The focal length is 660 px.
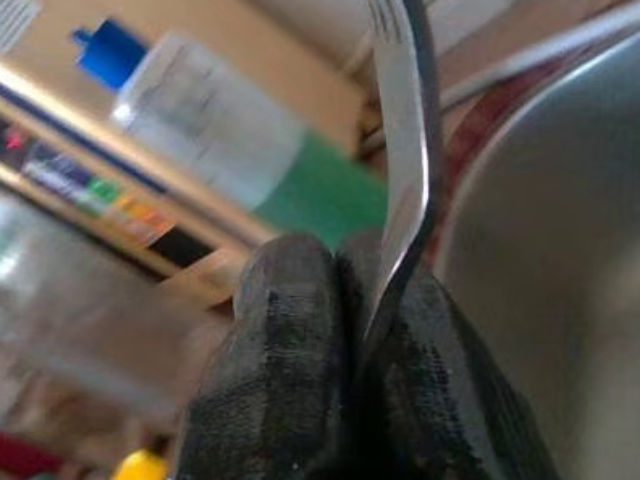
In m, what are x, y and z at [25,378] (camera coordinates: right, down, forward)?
(-0.211, 0.099, 0.452)

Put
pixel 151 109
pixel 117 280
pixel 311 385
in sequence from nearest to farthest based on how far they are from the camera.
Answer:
pixel 311 385 → pixel 151 109 → pixel 117 280

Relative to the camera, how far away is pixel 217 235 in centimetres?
40.9

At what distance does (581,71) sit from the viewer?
1.109 ft

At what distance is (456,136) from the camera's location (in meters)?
0.390

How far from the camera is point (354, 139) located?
1.503 feet

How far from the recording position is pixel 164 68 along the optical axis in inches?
12.20

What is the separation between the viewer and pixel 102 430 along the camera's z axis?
0.471 m

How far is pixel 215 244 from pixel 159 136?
11.3 cm

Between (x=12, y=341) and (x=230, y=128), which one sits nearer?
(x=230, y=128)

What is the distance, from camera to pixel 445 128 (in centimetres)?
40.3

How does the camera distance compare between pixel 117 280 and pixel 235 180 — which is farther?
pixel 117 280

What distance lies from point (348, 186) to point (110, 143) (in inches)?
5.39

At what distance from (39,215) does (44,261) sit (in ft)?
0.105

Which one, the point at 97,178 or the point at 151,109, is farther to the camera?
the point at 97,178

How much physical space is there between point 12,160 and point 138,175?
0.105 m

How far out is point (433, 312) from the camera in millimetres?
70

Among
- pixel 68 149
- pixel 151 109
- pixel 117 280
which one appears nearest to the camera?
pixel 151 109

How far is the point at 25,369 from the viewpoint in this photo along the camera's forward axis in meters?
0.452

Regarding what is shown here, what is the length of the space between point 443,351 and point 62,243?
1.264 feet

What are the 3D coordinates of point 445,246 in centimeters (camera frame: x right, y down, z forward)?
(6.8, 0.3, 36.1)

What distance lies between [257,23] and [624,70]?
239 mm

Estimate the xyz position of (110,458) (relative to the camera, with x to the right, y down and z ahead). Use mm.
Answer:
(-156, 162, 476)
